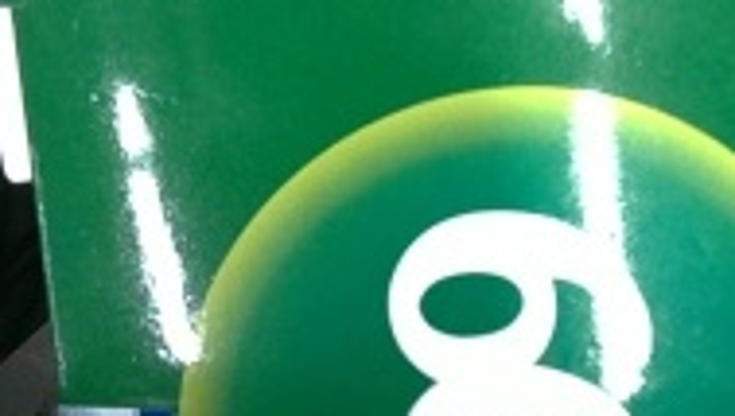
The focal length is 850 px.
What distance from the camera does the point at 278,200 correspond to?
68mm

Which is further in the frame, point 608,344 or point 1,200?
point 1,200

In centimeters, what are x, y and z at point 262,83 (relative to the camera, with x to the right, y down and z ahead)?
(-0.8, -1.0, 6.8)

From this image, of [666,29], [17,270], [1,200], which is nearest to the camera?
[666,29]

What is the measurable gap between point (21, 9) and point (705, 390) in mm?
64

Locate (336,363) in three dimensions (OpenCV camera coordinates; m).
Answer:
(-0.002, 0.013, 0.068)

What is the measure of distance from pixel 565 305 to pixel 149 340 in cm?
3.4

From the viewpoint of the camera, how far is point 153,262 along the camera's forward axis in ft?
0.231

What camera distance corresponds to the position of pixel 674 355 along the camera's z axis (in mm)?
65

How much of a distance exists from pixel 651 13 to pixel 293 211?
0.103ft

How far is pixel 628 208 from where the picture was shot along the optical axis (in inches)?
2.56

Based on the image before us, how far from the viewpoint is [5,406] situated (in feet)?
0.243

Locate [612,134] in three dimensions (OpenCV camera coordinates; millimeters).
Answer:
(19, -6, 65)

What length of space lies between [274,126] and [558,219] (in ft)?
0.077

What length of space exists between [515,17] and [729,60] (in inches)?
0.66

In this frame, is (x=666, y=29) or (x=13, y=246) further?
(x=13, y=246)

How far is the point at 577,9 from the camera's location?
0.065 meters

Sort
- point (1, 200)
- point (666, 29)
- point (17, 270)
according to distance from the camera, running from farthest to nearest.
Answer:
point (17, 270)
point (1, 200)
point (666, 29)

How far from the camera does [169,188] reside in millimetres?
70

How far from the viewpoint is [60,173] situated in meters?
0.072

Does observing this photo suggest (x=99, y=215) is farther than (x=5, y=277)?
No

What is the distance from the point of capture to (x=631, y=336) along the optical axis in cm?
6.5

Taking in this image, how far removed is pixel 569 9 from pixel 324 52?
0.062 ft
